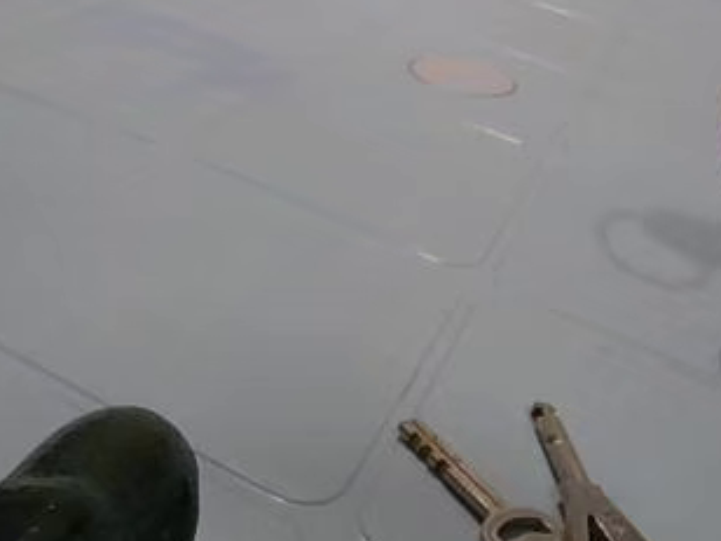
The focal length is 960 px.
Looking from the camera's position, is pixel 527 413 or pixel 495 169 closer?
pixel 527 413

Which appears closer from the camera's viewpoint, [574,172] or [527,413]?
[527,413]

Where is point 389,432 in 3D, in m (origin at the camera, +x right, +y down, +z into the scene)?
(0.006, 0.035, 0.203)

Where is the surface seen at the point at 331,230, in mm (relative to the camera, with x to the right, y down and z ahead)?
(-8, -11, 283)

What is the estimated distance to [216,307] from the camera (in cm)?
23.9

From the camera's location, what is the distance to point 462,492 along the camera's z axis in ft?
0.614

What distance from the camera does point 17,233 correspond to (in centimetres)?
26.0

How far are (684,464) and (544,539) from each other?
4.5 cm

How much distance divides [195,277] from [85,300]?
0.029 metres

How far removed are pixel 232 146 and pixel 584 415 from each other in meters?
0.165

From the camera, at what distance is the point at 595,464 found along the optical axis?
7.85 inches

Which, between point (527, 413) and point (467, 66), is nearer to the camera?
point (527, 413)

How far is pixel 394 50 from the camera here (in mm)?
448

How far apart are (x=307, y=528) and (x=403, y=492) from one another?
0.072ft

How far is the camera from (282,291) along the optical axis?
25.0 centimetres

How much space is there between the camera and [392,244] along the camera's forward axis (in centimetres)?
28.0

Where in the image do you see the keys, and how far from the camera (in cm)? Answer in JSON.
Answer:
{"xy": [548, 528], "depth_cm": 17.9}

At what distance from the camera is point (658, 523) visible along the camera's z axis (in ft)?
0.605
